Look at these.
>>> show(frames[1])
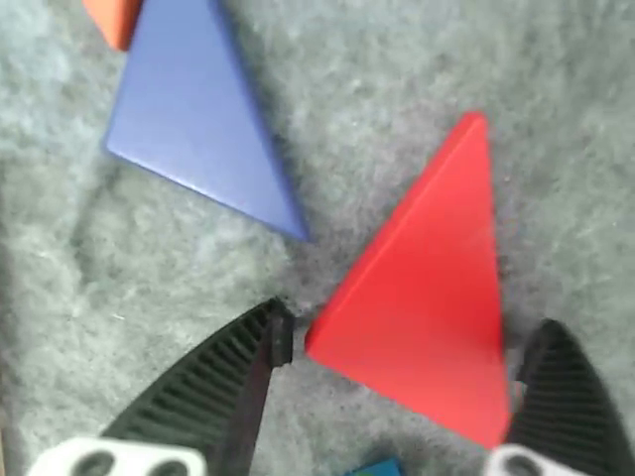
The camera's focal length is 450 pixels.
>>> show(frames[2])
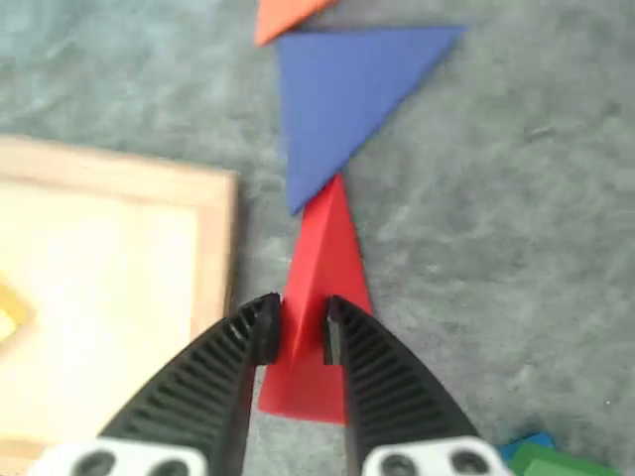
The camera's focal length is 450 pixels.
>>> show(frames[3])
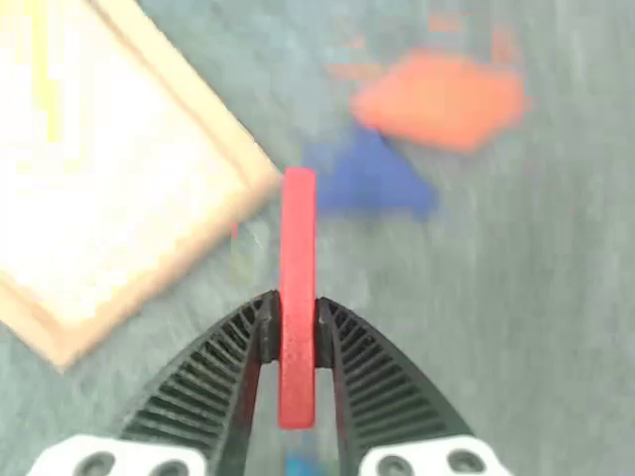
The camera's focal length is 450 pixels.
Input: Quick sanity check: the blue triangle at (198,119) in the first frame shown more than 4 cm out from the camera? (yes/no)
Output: Yes
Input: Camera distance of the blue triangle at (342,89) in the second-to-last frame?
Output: Around 11.9 cm
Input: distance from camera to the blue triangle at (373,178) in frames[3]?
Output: Around 19.0 cm
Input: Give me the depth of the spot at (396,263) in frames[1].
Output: Around 10.2 cm
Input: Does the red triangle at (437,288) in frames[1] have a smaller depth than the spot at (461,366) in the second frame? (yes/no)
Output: Yes
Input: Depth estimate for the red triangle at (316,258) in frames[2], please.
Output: Around 12.0 cm
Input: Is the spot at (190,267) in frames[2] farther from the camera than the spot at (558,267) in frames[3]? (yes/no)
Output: No
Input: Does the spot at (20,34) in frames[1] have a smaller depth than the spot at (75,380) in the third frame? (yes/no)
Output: Yes
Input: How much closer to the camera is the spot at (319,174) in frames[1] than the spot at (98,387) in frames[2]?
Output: 4.9 cm
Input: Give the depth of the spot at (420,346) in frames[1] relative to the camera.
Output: Around 11.0 cm
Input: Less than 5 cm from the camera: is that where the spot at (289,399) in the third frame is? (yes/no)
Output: No
